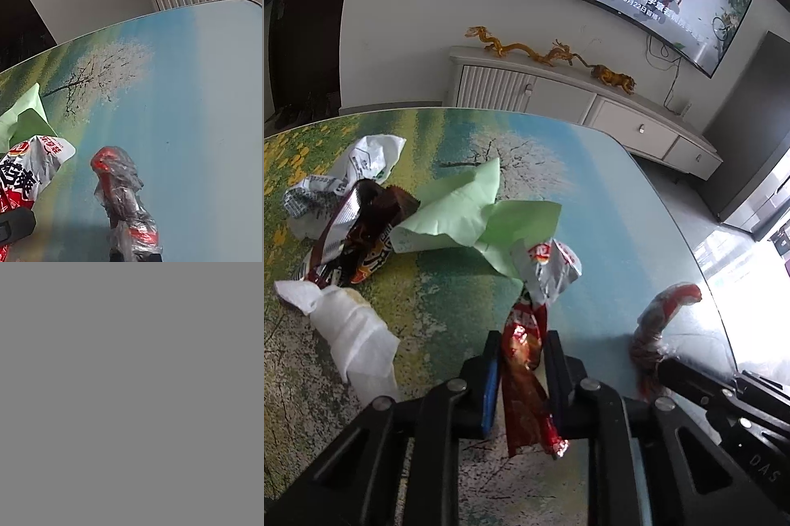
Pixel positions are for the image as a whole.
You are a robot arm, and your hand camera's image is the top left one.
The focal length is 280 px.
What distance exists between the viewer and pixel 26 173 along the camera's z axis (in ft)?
0.55

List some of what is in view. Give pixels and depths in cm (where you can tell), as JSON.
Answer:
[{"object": "crumpled clear-and-red plastic wrapper", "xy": [123, 190]}, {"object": "counter", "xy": [250, 149], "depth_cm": 15.5}]

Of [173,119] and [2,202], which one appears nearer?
[2,202]

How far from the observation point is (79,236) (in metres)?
0.16

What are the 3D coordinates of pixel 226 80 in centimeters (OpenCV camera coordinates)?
(7.3, -4.2, 20.5)

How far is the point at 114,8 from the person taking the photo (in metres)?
1.30

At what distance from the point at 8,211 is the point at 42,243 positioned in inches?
1.26

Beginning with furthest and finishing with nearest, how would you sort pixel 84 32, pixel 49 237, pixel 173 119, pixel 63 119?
pixel 84 32, pixel 63 119, pixel 173 119, pixel 49 237

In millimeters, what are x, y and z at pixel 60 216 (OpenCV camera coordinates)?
(-47, 55, 172)

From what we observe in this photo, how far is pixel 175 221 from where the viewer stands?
0.460ft

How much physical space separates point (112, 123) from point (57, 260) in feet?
0.36

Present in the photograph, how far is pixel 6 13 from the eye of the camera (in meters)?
1.92

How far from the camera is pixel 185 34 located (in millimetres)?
279

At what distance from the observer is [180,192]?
15.2 cm

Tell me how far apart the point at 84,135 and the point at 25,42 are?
1.75 metres

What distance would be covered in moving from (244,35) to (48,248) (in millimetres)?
249

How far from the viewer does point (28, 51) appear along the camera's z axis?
5.512 feet
